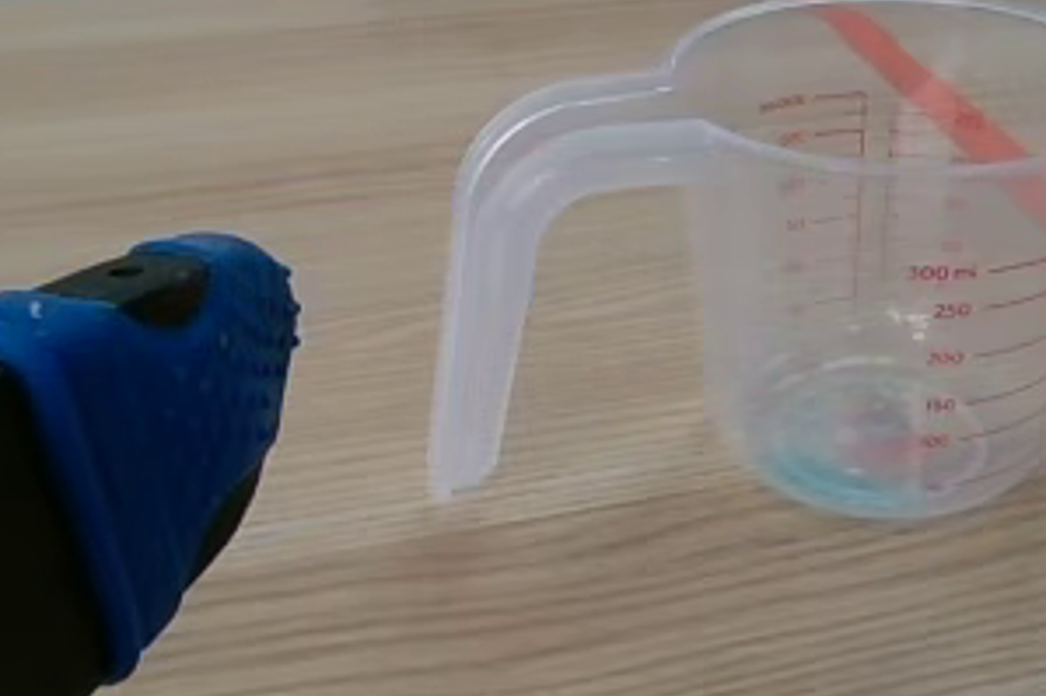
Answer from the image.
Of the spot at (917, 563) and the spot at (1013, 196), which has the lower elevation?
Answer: spot at (917, 563)
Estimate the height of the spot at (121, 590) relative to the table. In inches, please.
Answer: 4.6
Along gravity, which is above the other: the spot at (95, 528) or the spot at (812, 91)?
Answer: spot at (95, 528)
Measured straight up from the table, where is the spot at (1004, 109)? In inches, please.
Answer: 2.7
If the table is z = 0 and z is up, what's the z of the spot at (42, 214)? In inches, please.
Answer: 0.0
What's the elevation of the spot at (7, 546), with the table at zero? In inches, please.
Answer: 5.0
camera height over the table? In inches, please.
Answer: 7.1
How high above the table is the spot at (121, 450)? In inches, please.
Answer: 5.0
